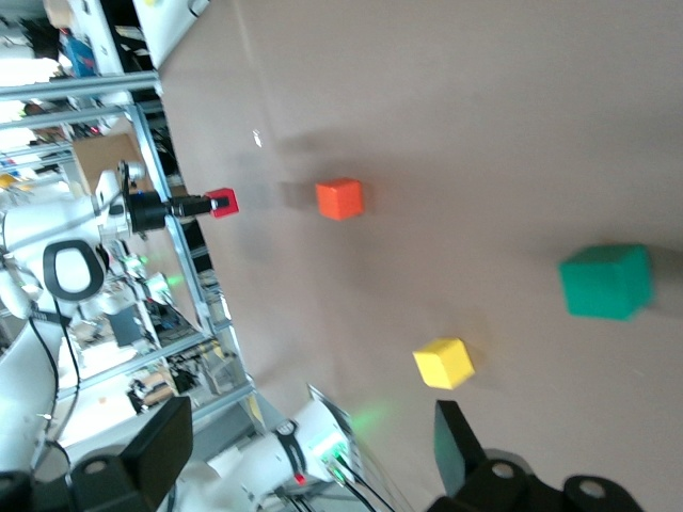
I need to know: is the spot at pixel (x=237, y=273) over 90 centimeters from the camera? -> yes
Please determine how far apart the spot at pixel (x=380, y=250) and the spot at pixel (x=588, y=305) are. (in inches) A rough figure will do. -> roughly 13 inches
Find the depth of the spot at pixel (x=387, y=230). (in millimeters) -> roughly 608 millimeters
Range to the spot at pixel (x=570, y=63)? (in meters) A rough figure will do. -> roughly 0.34 meters
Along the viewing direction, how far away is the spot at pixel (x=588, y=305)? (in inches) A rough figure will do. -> roughly 13 inches
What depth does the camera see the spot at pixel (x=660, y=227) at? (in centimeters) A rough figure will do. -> roughly 32 centimeters
